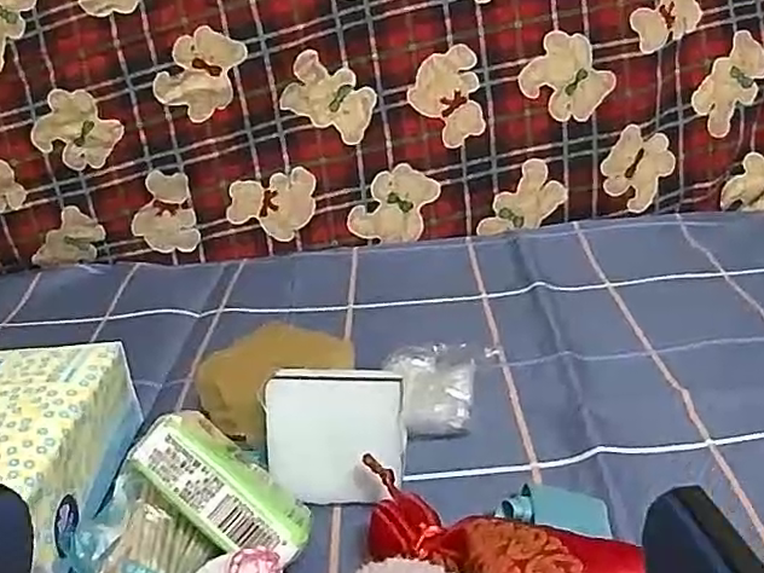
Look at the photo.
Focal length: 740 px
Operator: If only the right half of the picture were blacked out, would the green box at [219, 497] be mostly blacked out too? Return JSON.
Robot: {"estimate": "no"}
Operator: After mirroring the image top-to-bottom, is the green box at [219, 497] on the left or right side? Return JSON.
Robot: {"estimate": "left"}
